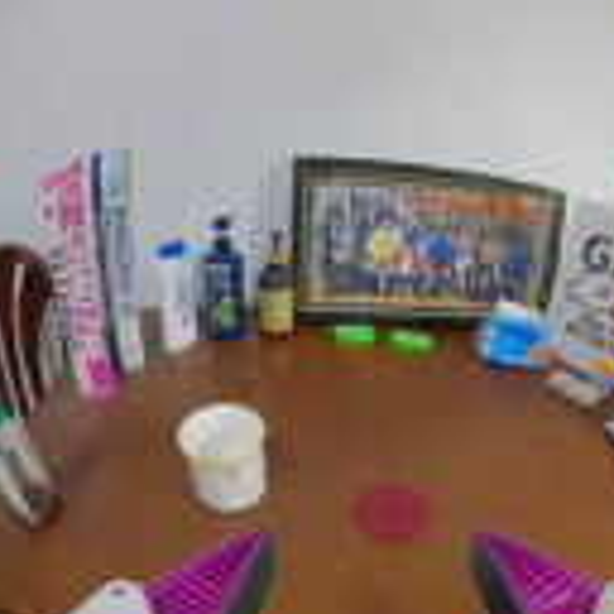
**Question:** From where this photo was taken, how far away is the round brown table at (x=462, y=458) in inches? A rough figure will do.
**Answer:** Somewhere near 20 inches.

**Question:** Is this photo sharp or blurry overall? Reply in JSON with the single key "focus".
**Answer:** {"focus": "blurry"}

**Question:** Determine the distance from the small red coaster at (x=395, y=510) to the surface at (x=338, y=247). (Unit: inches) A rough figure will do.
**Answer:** ~22 inches

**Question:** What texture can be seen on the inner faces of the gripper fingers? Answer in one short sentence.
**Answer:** They have a row of parallel ridges.

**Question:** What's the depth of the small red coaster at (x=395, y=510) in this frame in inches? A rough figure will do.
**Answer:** Roughly 17 inches.

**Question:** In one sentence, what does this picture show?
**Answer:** A brown tabletop against a plain wall holds a cup, a red disc, several bottles, two long upright packages and a framed group photo, with purple ribbed gripper fingers at the bottom edge.

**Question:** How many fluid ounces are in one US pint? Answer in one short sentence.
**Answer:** One US pint is 16 US fluid ounces.

